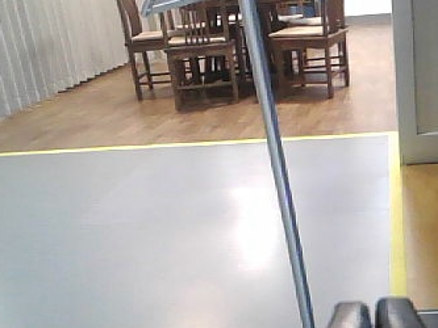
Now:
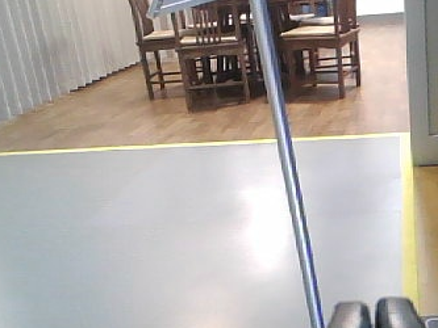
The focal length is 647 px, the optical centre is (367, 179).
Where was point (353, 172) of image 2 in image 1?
[341, 171]
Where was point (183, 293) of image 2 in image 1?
[174, 290]
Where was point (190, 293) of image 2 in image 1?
[180, 290]
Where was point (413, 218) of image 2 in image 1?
[401, 215]
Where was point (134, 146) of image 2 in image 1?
[123, 146]
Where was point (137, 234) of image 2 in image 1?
[127, 233]
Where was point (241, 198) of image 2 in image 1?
[230, 197]
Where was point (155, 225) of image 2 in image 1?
[145, 224]
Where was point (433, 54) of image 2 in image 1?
[420, 54]
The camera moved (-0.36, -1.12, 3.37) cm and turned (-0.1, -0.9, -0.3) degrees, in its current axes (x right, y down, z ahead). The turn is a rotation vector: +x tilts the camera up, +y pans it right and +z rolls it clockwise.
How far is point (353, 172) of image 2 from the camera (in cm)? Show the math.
Same point in image 1: (341, 171)
Lens distortion: small
With the camera's turn undone = (341, 171) rotated by (0.1, 0.9, 0.3) degrees = (351, 170)
Shift in x = 351 - 353 = -2 px, too small to triangulate
Depth by eye ≈ 316.1 cm
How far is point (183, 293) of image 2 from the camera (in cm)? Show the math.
Same point in image 1: (174, 290)
Lens distortion: small
With the camera's turn undone = (174, 290) rotated by (0.1, 0.9, 0.3) degrees = (185, 287)
Shift in y = 287 - 293 = -6 px, too small to triangulate
Depth by eye ≈ 216.1 cm
